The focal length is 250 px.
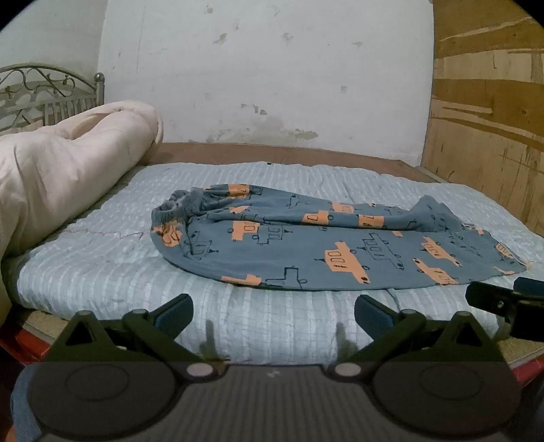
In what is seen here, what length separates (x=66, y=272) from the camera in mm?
211

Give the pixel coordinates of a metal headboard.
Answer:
(40, 95)

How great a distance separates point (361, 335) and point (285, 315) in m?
0.065

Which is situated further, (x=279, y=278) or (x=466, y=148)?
(x=466, y=148)

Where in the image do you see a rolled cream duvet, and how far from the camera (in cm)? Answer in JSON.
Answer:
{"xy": [68, 169], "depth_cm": 35.3}

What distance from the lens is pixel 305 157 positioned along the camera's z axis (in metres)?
1.242

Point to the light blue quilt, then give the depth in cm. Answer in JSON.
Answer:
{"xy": [101, 265], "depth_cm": 23.8}

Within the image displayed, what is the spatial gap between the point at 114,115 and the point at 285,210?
74.7cm

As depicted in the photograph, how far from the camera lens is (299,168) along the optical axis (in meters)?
0.727

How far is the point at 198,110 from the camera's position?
1425 millimetres

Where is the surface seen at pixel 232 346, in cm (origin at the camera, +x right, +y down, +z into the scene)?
(-3.5, 8.5, 18.2)

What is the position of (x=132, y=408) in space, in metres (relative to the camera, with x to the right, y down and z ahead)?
(-0.032, 0.038, 0.039)

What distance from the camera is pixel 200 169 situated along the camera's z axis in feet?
2.228

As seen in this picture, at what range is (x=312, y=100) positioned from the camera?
138.5 cm

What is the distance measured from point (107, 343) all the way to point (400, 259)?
0.312m

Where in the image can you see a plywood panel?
[486, 118]

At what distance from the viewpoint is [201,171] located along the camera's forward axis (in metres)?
0.662

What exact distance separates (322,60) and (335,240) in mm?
1441

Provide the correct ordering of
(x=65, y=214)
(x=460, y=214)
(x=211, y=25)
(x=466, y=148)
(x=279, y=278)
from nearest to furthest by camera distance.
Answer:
(x=279, y=278) < (x=65, y=214) < (x=460, y=214) < (x=466, y=148) < (x=211, y=25)

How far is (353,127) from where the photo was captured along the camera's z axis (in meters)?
1.448

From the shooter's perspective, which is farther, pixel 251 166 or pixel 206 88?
pixel 206 88
